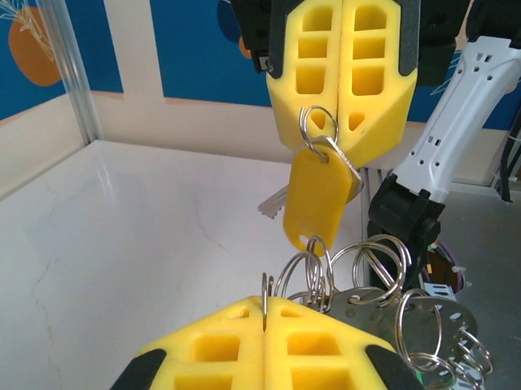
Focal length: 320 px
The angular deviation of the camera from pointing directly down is 55 deg.
